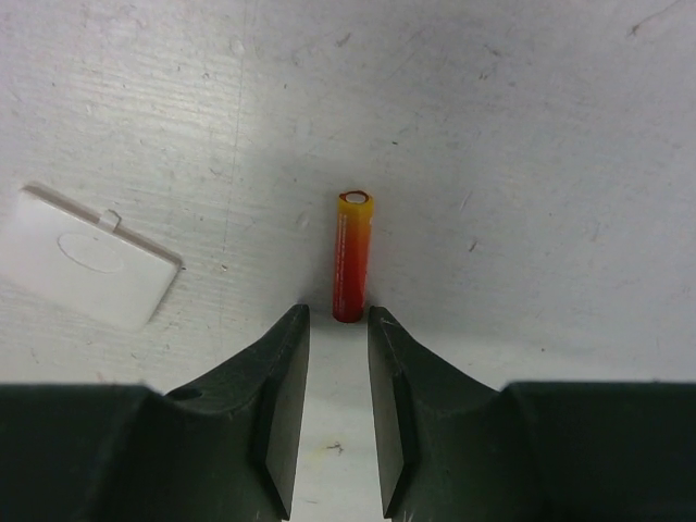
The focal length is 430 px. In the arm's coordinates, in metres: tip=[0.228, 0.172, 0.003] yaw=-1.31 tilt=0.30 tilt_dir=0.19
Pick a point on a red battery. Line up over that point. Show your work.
Red battery: pixel (356, 206)
Where the gripper would land: (337, 313)
Error right in the picture ≈ 0.005 m
Error up in the picture ≈ 0.043 m
Picture right, in the arm's axes = (cos(yaw), sin(yaw)) = (cos(-1.31), sin(-1.31)) = (0.258, -0.966)
Picture up, in the arm's axes = (-sin(yaw), cos(yaw)) = (0.966, 0.258)
Move = error right · picture right + error up · picture up = 0.005 · (0.258, -0.966) + 0.043 · (0.966, 0.258) = (0.043, 0.006) m
Target = tip + move = (0.228, 0.172) + (0.043, 0.006) = (0.271, 0.178) m
Length of the move = √(0.043² + 0.006²) = 0.043 m
Already lined up (within 0.02 m)? 0.043 ≥ 0.02, so no
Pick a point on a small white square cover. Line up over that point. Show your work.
Small white square cover: pixel (73, 258)
Where the gripper would land: (337, 313)
Error right in the picture ≈ -0.081 m
Error up in the picture ≈ 0.026 m
Picture right, in the arm's axes = (cos(yaw), sin(yaw)) = (cos(-1.31), sin(-1.31)) = (0.258, -0.966)
Picture up, in the arm's axes = (-sin(yaw), cos(yaw)) = (0.966, 0.258)
Move = error right · picture right + error up · picture up = -0.081 · (0.258, -0.966) + 0.026 · (0.966, 0.258) = (0.004, 0.085) m
Target = tip + move = (0.228, 0.172) + (0.004, 0.085) = (0.232, 0.257) m
Length of the move = √(0.004² + 0.085²) = 0.085 m
Already lined up (within 0.02 m)? 0.085 ≥ 0.02, so no
